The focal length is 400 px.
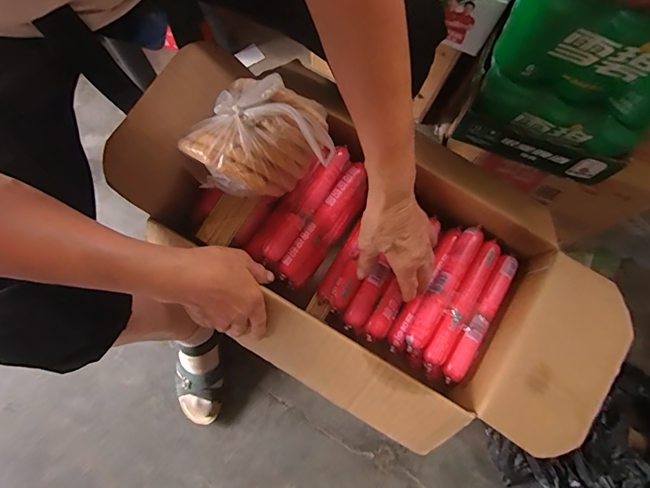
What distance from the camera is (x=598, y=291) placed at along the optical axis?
1.457 ft

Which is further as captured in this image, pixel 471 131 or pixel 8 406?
pixel 8 406

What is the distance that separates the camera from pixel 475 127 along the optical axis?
1.747 feet

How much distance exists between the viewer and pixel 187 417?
690mm

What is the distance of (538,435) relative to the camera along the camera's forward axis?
406mm

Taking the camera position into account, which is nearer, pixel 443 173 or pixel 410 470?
pixel 443 173

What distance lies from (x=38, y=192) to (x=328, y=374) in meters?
0.34

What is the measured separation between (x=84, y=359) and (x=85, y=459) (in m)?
0.43

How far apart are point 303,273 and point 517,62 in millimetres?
342

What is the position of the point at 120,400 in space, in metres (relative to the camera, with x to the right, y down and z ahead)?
(-0.362, 0.277, 0.708)

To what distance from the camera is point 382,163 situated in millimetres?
348

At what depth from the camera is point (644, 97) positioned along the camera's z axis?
1.368 ft

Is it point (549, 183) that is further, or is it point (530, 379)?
point (549, 183)

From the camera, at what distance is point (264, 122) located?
0.38m

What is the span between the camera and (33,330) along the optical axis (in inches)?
13.08

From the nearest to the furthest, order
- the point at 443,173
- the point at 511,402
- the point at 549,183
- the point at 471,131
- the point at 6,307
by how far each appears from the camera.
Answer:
the point at 6,307 → the point at 511,402 → the point at 443,173 → the point at 471,131 → the point at 549,183

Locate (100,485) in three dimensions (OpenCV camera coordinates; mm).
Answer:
(-378, 404, 674)

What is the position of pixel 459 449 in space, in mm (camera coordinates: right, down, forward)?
(232, 357, 716)

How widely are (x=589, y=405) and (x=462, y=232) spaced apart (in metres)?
0.22

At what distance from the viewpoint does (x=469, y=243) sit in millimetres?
492

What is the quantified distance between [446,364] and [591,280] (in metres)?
0.18

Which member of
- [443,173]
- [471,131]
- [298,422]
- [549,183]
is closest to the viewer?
[443,173]

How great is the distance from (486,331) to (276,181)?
29.2cm
